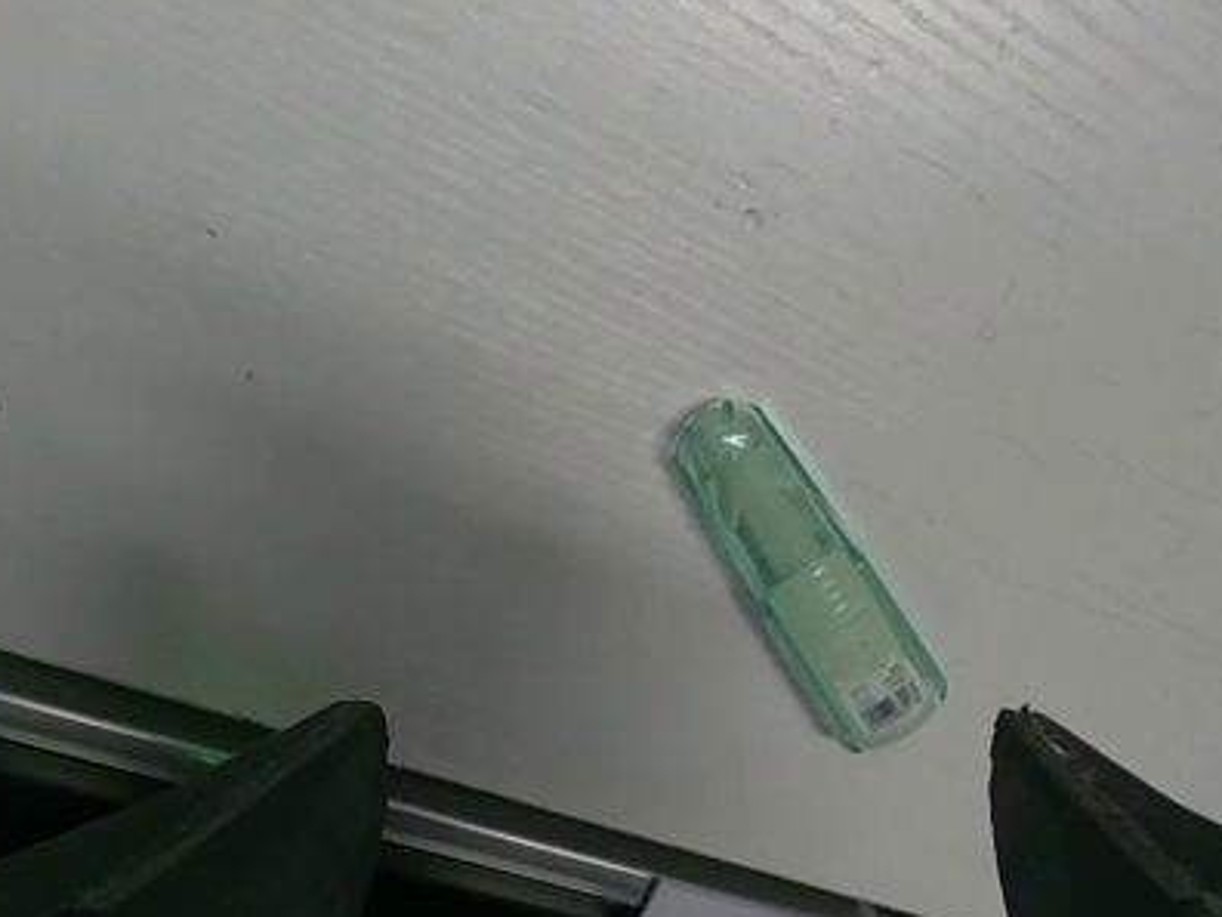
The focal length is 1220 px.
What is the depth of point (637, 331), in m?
0.230
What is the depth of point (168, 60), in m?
0.197
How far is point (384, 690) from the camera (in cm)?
24.9
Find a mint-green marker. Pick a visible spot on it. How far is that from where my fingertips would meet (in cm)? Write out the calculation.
Where the fingertips would meet: at (683, 732), depth ≈ 14.9 cm
Mint-green marker: at (862, 668), depth ≈ 26.0 cm
Ahead = object depth - fingertip depth = 26.0 - 14.9 = 11.1 cm
Right of the fingertips ≈ 3.4 cm
Down from the fingertips ≈ -0.1 cm
Total distance = √(ahead² + right² + down²) = √(11.1² + 3.4² + (-0.1)²) = 11.6 cm
